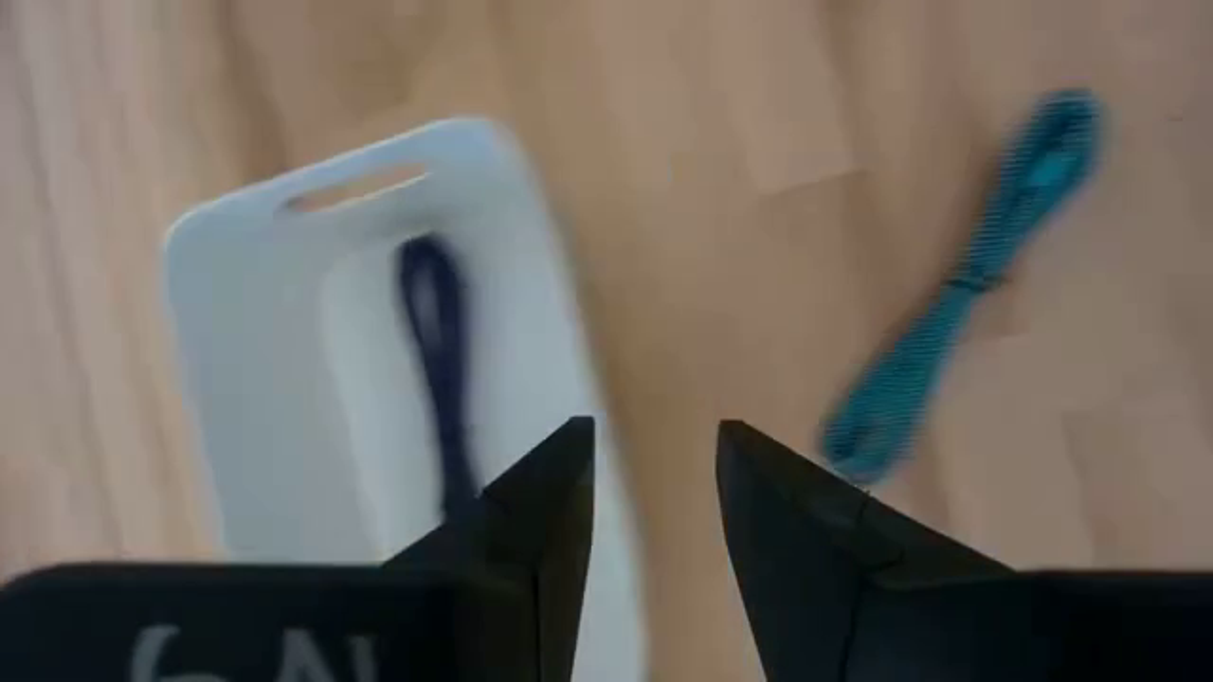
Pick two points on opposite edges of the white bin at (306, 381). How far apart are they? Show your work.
True size ~ 15.0 cm
Edge pixels: (210, 474), (597, 387)
Size in pixels = sqrt((597 - 210)**2 + (474 - 387)**2) = 397 px
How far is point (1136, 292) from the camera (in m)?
0.233
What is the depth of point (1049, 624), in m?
0.039
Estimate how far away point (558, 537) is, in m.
0.067
